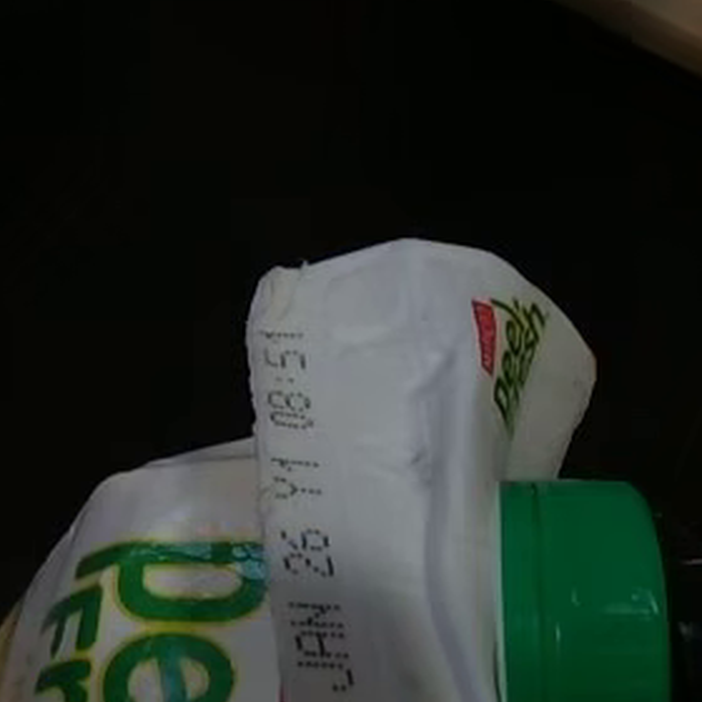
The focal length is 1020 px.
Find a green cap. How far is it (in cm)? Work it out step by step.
Location: (585, 685)
Edge pixels: (505, 648), (668, 648)
Apparent span = 668 - 505 = 163 px
True span ≈ 1.2 cm
Depth = focal length × true span / apparent span = 1020 × 1.2 / 163 = 7.5 cm
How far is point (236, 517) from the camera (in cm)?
9.5
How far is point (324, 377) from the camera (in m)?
0.079
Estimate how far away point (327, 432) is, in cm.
7.6
